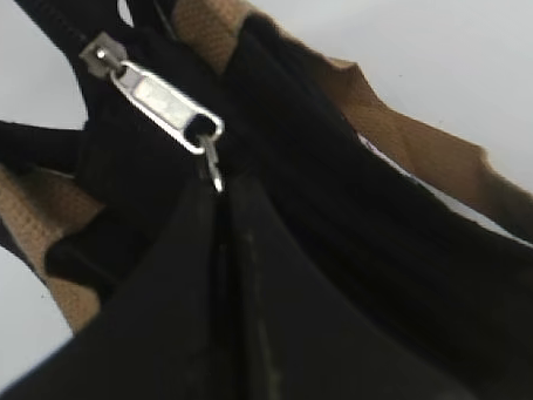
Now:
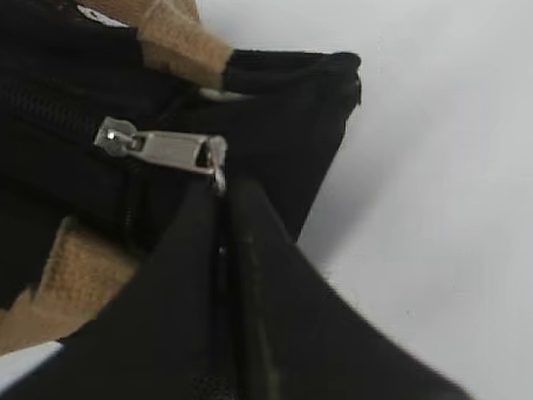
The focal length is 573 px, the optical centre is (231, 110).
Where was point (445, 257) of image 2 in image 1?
out of view
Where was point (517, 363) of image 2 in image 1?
out of view
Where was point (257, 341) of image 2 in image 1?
on the gripper
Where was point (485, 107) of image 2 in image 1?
out of view
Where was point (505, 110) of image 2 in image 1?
out of view
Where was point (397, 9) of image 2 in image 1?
out of view
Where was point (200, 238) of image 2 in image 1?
on the gripper
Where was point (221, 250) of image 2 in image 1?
on the gripper
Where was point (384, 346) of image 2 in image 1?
on the gripper
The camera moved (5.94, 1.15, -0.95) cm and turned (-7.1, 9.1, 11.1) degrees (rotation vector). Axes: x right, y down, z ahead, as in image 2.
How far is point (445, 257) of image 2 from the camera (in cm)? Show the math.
In image 1: out of view, so can't triangulate
Estimated depth ≈ 30.8 cm
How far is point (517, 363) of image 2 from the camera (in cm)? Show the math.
In image 1: out of view, so can't triangulate
Estimated depth ≈ 29.3 cm
